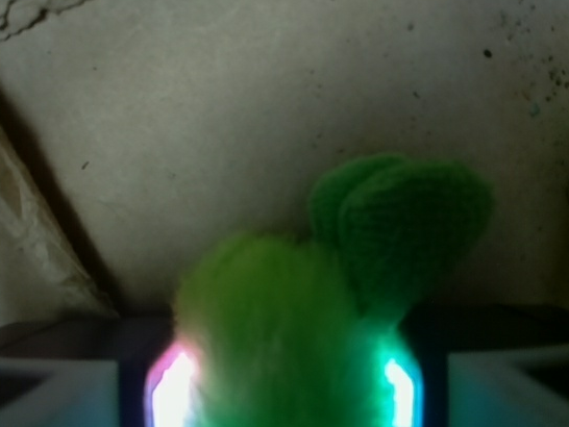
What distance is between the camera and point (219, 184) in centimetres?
6.4

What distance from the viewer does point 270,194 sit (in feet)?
0.21

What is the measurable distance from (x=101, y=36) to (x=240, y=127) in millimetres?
29

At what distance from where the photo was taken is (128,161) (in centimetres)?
6.3

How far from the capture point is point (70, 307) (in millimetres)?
69

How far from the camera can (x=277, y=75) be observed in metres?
0.06

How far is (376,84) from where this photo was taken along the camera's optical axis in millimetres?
60

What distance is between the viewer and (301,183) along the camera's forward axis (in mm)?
64

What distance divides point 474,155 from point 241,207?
0.04 meters

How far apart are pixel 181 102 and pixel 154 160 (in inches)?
0.47

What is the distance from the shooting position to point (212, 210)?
6.5 centimetres

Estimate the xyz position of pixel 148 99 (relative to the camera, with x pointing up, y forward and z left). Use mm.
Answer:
(20, 60, 24)

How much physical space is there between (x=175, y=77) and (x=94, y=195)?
0.03m

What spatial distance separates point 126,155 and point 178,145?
0.034ft

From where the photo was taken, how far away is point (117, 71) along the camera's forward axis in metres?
0.06

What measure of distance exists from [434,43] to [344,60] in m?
0.02

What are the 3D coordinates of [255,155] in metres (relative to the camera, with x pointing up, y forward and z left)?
(0.011, 0.063, 0.005)

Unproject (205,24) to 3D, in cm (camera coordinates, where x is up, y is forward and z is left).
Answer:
(3.2, 5.7, 1.3)
